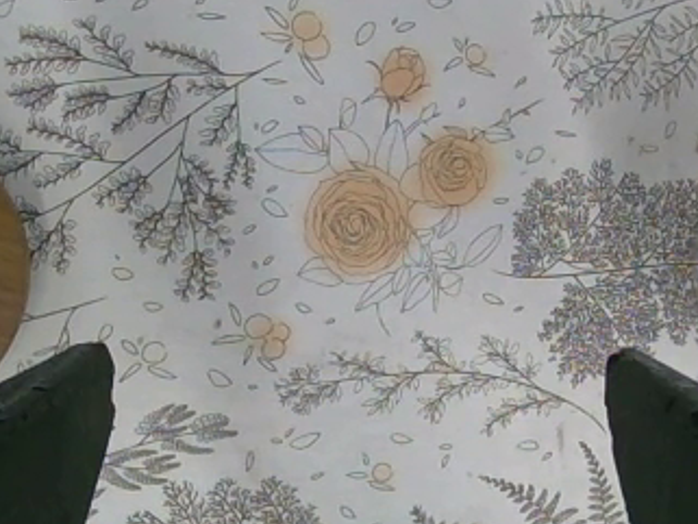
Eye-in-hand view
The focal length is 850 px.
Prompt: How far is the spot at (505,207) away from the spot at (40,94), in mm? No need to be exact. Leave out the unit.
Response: 169

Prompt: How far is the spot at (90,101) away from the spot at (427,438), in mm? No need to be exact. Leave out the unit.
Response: 170

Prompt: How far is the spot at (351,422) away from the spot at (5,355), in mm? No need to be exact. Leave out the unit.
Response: 122

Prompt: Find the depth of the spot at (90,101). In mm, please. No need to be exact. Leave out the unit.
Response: 284

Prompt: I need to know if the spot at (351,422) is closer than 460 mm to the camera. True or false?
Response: True

